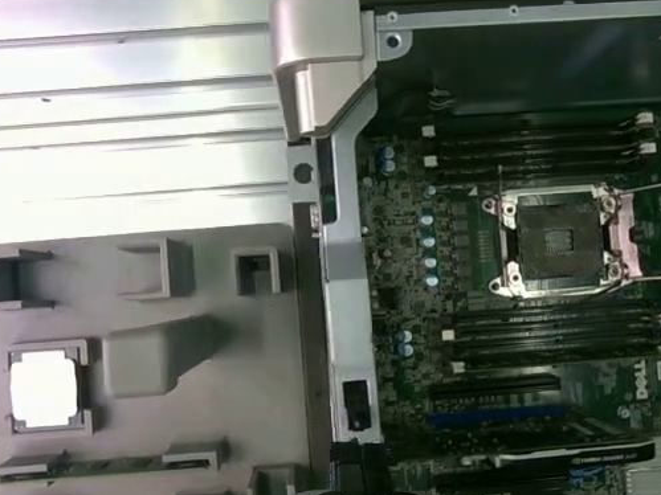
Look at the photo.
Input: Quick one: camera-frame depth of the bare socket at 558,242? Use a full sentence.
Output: The z-distance from the camera to the bare socket at 558,242 is 36.0 cm.
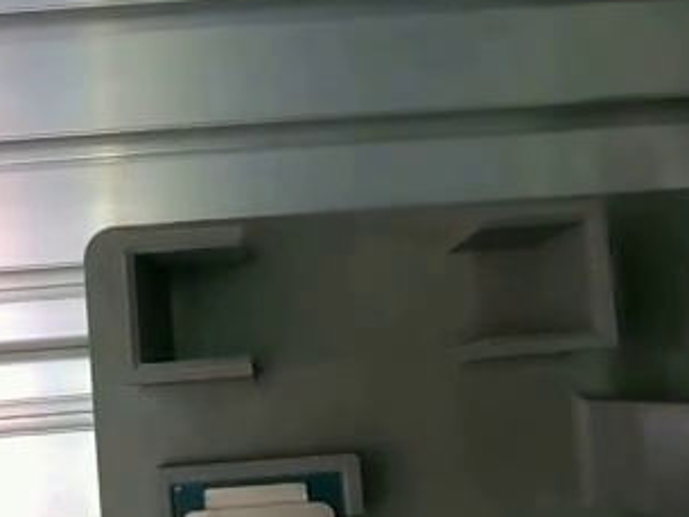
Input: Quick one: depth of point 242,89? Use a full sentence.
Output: The z-distance from the camera to point 242,89 is 27.7 cm.
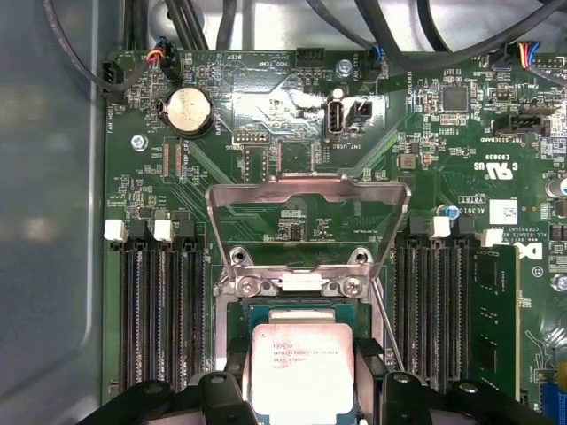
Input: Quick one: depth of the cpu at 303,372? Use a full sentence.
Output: The z-distance from the camera to the cpu at 303,372 is 14.3 cm.
